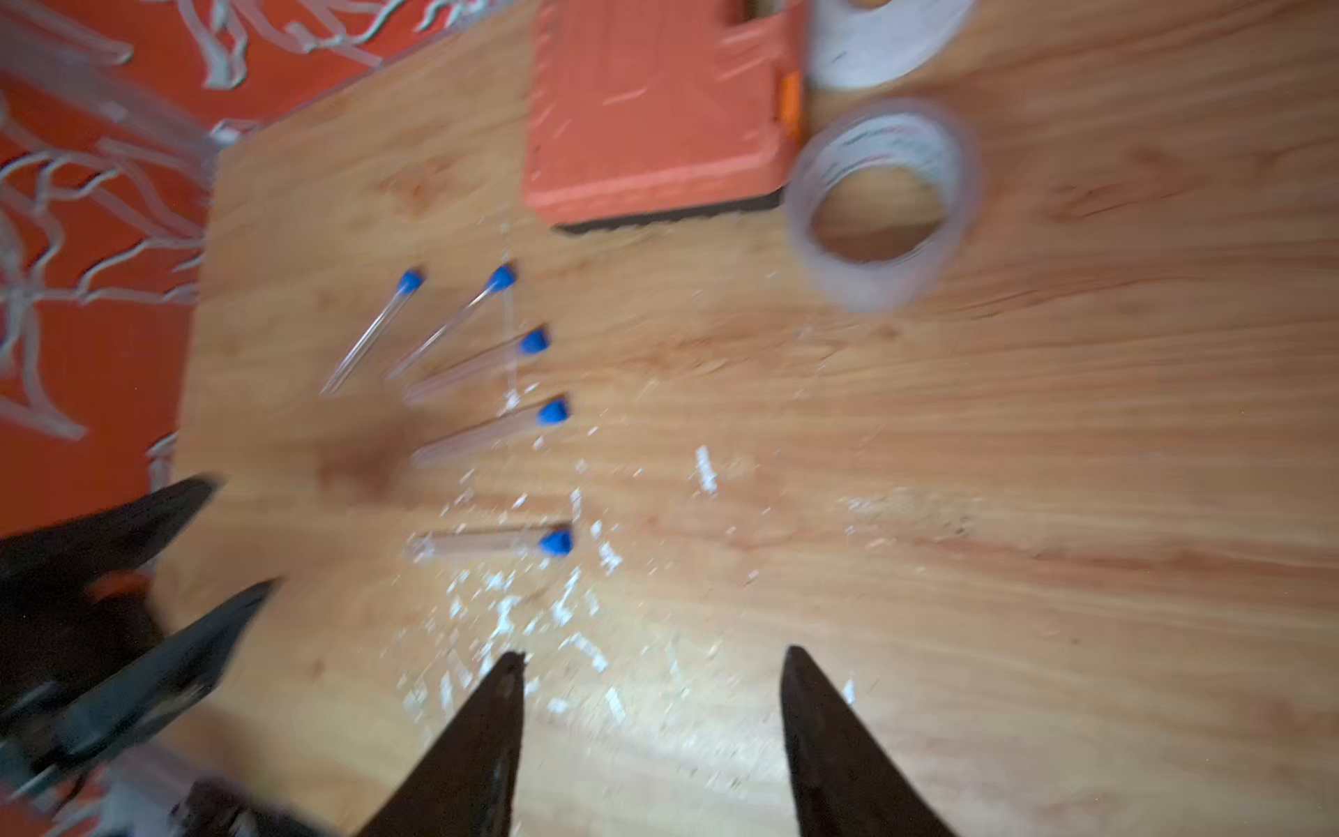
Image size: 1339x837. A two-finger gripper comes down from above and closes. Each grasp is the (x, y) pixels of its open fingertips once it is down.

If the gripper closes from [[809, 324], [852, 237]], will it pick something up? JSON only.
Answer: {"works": true}

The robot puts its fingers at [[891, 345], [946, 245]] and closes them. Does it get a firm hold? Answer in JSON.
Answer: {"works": false, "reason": "finger_hits_object"}

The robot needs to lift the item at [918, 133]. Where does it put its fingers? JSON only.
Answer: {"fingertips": [[921, 213], [992, 204]]}

